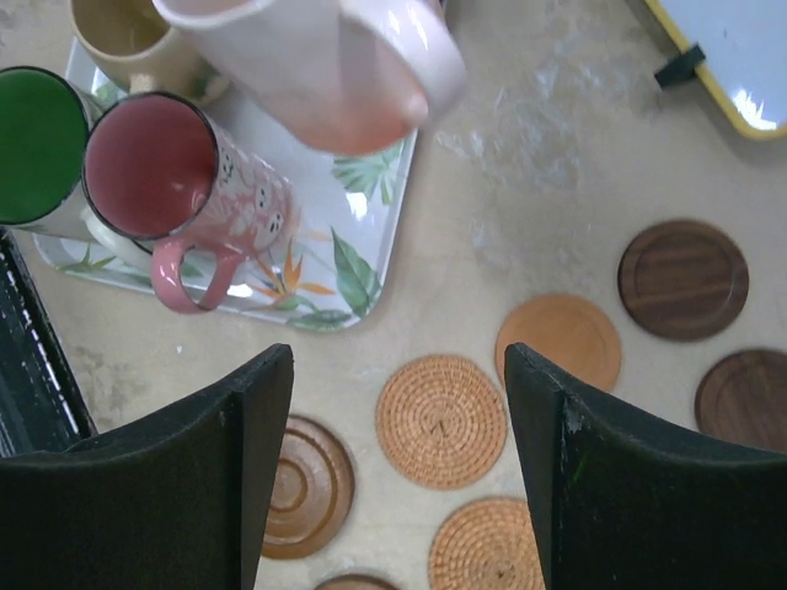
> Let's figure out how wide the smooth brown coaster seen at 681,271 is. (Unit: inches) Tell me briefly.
About 3.6 inches.
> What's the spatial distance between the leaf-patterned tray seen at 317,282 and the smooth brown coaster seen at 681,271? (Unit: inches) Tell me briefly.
It comes to 10.7 inches.
